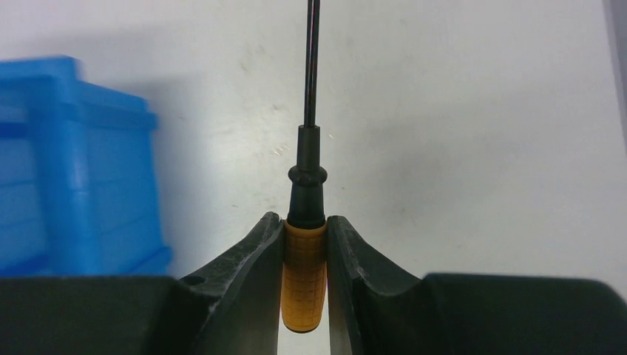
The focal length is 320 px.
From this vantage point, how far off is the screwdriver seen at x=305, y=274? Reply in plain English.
I'd say 126 mm.
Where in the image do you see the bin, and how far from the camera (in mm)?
x=70, y=170, 218 mm
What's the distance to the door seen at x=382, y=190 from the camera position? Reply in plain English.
I don't see any door in this image.
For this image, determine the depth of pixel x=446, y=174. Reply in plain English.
About 317 mm.
